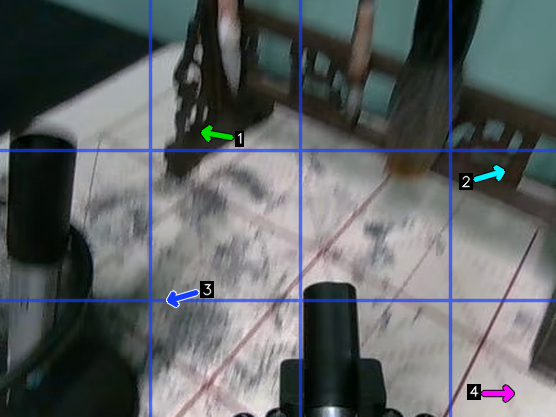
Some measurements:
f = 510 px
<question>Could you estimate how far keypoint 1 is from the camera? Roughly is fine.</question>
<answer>13 inches</answer>
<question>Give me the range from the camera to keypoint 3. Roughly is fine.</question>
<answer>11 inches</answer>
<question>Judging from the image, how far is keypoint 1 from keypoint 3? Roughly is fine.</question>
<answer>5 inches</answer>
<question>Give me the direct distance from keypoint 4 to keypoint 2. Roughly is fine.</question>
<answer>4 inches</answer>
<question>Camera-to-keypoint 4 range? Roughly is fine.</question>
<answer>9 inches</answer>
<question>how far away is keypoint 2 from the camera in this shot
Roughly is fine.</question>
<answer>10 inches</answer>
